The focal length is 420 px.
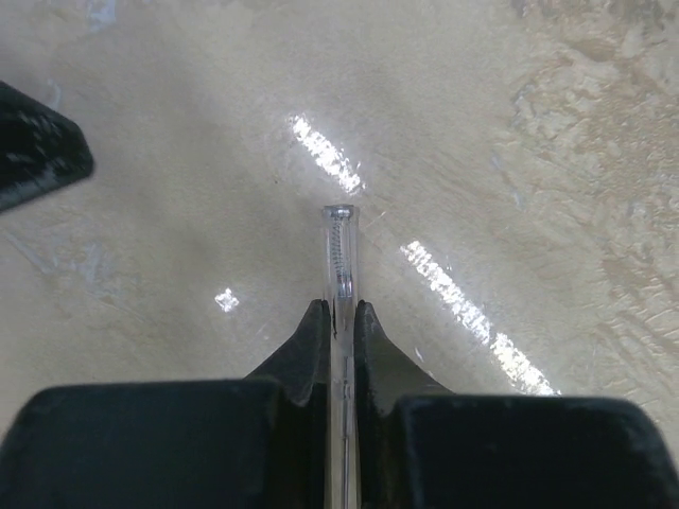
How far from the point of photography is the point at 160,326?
173 millimetres

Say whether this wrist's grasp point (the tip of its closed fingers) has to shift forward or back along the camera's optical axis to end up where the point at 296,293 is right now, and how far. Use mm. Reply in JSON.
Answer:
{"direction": "forward", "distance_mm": 23}

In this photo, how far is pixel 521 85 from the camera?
0.17m

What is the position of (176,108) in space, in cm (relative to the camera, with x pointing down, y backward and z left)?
(-6.3, -17.2, 7.1)

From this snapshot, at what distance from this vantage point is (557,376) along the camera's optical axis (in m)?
0.17

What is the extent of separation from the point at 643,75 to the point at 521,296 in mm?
103

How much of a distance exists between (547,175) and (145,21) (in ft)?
0.58

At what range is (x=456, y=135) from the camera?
170mm

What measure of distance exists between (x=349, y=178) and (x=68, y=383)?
0.15 metres

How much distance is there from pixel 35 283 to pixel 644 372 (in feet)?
0.84

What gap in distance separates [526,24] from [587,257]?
0.323ft

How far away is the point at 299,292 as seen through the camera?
17.2 cm

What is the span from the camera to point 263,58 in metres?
0.17

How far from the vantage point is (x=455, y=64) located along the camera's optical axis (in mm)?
170

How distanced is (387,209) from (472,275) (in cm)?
4.4

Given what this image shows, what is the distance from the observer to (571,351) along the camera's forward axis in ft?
0.56

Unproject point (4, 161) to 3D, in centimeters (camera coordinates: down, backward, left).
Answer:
(-1.9, -7.8, 6.5)

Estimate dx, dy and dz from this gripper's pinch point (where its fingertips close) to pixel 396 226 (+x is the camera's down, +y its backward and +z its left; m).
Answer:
(-0.032, -0.022, -0.021)

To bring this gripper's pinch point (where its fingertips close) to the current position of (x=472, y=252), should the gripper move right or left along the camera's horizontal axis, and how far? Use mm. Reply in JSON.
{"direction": "right", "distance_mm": 52}

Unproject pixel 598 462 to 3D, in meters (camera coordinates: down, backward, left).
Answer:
(0.015, -0.031, -0.019)

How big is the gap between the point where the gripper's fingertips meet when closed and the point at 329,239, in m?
0.04

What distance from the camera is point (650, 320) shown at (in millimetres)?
170
